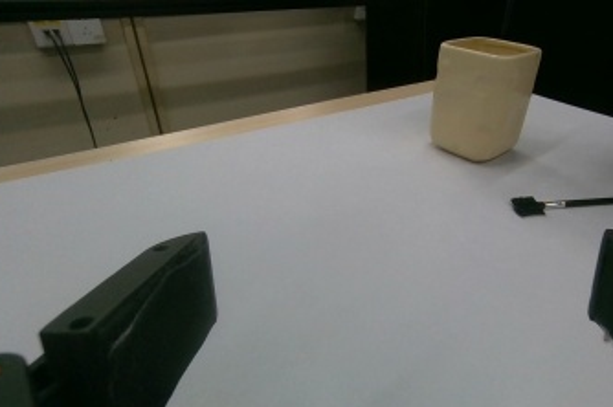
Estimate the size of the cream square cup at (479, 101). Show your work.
True size ≈ 13.5 cm
Edges: (469, 158), (492, 39)
Apparent size = sqrt((492 - 469)^2 + (158 - 39)^2) = 121 px
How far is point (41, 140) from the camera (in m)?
1.218
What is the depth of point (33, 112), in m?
1.174
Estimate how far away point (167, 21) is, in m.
1.308
